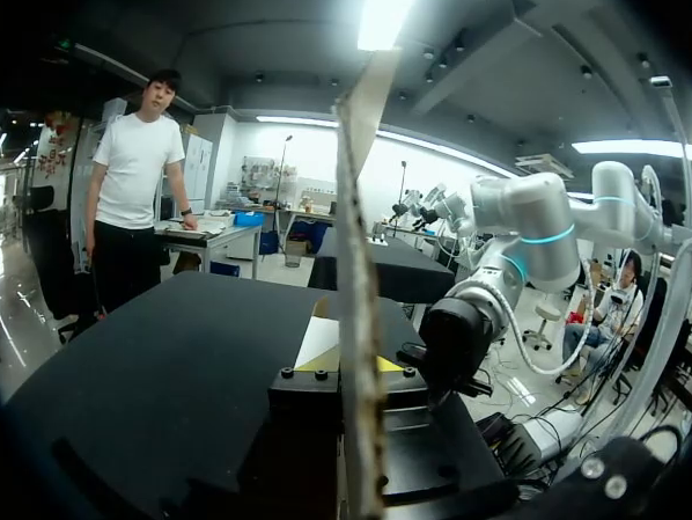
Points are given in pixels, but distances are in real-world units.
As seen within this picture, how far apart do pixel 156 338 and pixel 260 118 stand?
4.92 metres

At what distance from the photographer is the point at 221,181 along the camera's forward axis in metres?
4.03

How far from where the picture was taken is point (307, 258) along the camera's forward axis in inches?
161.74

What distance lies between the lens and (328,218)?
4.13m

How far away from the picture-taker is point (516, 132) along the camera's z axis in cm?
360.5

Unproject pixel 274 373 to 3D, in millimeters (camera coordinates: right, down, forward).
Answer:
(-110, 175, 337)

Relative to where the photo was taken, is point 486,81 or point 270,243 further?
point 270,243

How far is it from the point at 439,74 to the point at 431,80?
0.822 ft

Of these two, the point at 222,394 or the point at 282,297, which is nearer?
the point at 222,394

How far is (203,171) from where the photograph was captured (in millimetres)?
3438

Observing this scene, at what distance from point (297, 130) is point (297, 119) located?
246 mm

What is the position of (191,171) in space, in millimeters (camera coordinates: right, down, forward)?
(-2408, -1376, 3065)

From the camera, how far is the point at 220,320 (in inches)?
17.71

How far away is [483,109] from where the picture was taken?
130.85 inches

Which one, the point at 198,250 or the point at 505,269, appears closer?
the point at 505,269

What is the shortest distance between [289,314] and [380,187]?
4405mm

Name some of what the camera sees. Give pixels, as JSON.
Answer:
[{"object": "cardboard", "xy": [360, 322]}]

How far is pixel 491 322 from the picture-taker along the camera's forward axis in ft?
0.92
